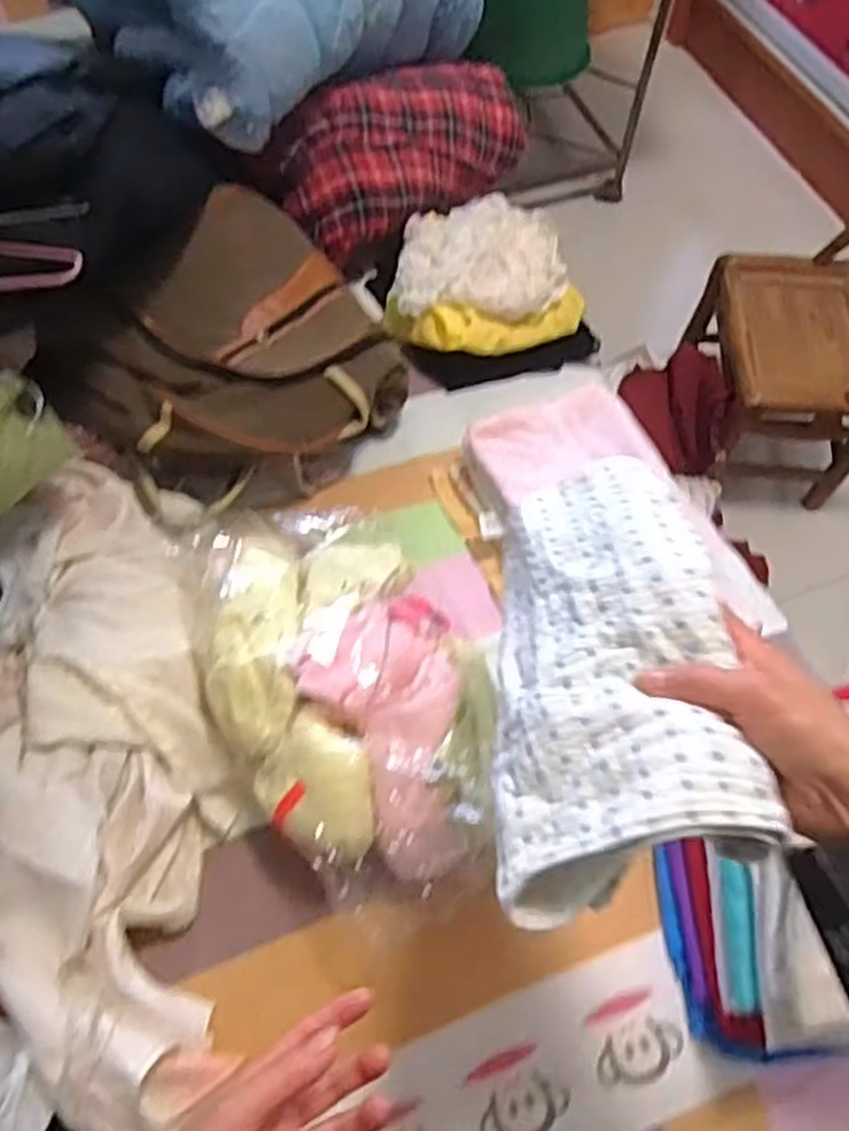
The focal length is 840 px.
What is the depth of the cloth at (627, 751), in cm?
49.8
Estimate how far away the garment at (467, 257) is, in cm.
124.3
